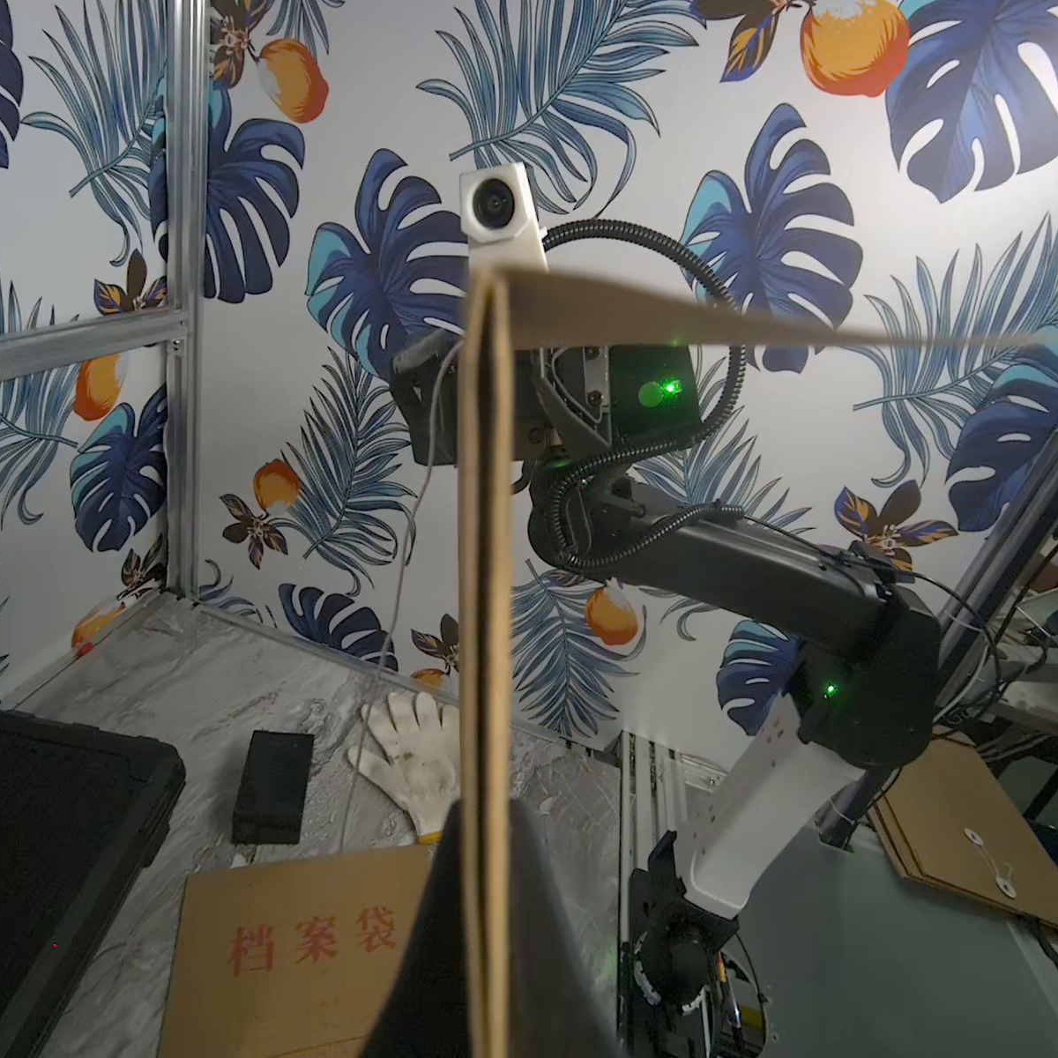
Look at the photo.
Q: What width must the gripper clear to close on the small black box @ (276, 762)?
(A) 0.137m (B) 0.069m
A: (B) 0.069m
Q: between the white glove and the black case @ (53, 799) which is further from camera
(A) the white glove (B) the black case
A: (A) the white glove
